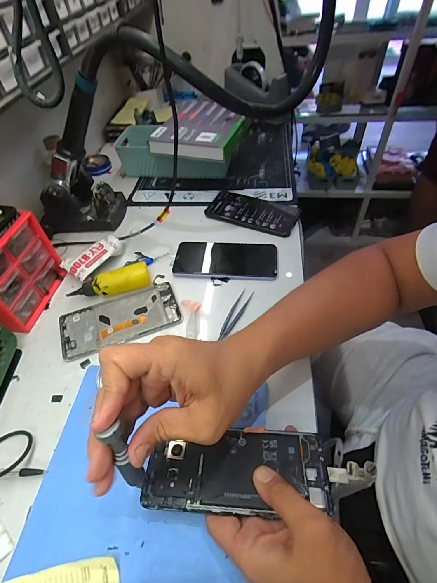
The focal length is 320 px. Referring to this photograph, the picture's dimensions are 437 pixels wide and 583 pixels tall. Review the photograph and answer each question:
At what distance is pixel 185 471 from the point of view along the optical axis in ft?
0.94

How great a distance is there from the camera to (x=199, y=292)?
48.5 cm

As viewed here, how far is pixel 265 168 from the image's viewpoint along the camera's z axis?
700 millimetres

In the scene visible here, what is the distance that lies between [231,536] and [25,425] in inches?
10.26

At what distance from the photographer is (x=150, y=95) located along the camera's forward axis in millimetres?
983

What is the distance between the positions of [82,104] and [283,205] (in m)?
0.36

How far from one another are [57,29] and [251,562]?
0.67 metres

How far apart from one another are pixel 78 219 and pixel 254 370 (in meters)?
0.47

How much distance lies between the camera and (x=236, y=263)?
521 millimetres

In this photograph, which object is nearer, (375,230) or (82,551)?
(82,551)

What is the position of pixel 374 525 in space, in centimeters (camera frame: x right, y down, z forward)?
(17.3, 25.9, 35.0)

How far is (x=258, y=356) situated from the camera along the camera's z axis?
0.26 meters

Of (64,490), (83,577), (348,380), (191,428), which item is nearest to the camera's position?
(191,428)

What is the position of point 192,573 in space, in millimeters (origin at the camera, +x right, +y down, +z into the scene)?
(-22, 236, 264)

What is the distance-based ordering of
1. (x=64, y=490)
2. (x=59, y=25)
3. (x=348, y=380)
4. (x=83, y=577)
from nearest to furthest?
(x=83, y=577), (x=64, y=490), (x=59, y=25), (x=348, y=380)

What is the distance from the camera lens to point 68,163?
0.52 meters

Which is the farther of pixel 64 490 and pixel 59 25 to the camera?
pixel 59 25

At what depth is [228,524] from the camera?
25.3 centimetres

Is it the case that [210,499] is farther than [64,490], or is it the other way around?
[64,490]

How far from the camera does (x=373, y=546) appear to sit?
13.46 inches

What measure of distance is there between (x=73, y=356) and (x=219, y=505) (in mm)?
260

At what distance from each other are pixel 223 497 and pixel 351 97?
5.716 feet

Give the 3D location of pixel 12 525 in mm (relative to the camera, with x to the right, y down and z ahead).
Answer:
(-195, 221, 299)
